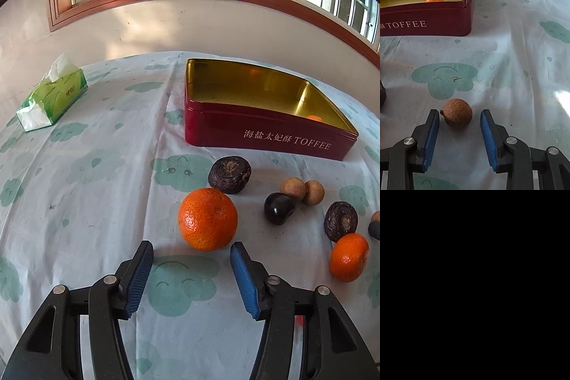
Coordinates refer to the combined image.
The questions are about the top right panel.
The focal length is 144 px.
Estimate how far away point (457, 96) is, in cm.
14.0
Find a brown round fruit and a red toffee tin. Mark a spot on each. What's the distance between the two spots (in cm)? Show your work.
Brown round fruit: pixel (457, 113), depth ≈ 11.0 cm
Red toffee tin: pixel (413, 25), depth ≈ 17.4 cm
Difference across the image ≈ 11.2 cm
Depth difference = 17.4 − 11.0 = 6.4 cm
Distance = √(difference across the image² + depth difference²) = √(11.2² + 6.4²) = 12.9 cm
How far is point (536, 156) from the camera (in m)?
0.064
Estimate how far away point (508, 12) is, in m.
0.207
